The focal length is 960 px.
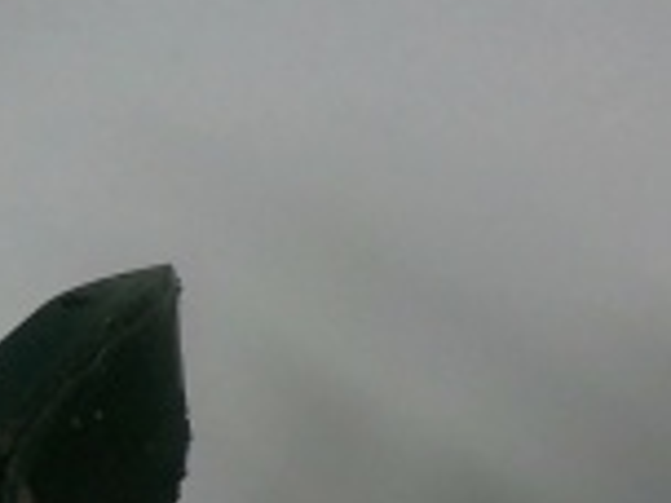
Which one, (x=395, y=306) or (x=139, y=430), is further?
(x=395, y=306)

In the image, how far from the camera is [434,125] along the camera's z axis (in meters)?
0.193

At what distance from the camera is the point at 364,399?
161mm

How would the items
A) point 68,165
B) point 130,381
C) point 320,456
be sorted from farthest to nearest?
point 68,165 > point 320,456 > point 130,381

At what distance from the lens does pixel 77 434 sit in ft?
0.249

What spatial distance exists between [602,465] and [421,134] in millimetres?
75

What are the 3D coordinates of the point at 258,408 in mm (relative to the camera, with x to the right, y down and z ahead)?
(-12, 26, 162)

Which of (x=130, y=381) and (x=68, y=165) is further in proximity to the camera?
(x=68, y=165)

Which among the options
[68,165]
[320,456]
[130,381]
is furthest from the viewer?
[68,165]

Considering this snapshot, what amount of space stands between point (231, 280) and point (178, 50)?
5.9 cm

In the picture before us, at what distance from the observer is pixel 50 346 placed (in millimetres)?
80

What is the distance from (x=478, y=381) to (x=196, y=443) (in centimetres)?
4.8

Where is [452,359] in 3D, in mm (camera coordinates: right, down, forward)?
(20, 19, 164)

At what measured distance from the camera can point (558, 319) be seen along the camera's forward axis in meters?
0.166

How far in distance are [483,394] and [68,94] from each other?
0.106 m

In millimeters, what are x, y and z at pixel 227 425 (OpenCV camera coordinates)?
(-17, 29, 161)

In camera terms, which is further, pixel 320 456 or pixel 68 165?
pixel 68 165

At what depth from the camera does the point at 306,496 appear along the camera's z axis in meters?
0.153

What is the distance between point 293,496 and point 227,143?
7.4 centimetres

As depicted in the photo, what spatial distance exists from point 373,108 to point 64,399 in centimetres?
13.1

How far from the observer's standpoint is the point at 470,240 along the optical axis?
0.177 metres

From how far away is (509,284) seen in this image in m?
0.171

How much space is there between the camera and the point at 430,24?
8.19 inches
